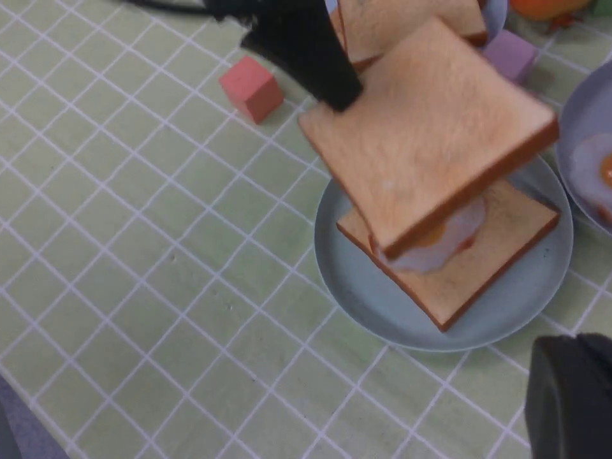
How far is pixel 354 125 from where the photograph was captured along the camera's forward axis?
379 millimetres

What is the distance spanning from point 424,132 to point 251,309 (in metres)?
0.20

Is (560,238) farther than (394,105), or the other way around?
(560,238)

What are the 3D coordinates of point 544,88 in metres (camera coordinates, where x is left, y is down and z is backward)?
(-0.200, -0.119, -0.479)

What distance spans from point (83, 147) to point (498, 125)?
0.40 meters

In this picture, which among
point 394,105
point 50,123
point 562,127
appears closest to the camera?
point 394,105

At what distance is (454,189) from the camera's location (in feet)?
1.10

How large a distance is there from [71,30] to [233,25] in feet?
0.63

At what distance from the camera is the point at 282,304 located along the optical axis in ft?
1.48

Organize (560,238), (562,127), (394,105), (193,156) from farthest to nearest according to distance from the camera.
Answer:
(193,156)
(562,127)
(560,238)
(394,105)

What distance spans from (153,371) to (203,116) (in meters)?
0.24

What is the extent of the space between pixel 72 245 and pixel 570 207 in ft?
1.35

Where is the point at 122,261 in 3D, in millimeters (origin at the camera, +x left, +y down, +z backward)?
(155, 28, -503)

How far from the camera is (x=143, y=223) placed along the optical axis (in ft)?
1.69

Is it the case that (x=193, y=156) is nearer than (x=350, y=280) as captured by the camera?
No

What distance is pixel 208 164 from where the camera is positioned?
527 millimetres

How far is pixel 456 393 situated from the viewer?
39.2 centimetres

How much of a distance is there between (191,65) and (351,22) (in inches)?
6.88

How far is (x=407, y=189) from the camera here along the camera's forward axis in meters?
0.35

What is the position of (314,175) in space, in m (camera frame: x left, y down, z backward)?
(-0.007, -0.046, -0.493)

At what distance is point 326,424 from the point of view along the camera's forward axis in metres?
0.41

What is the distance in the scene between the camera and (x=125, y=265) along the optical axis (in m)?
0.50

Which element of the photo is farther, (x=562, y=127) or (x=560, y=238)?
(x=562, y=127)
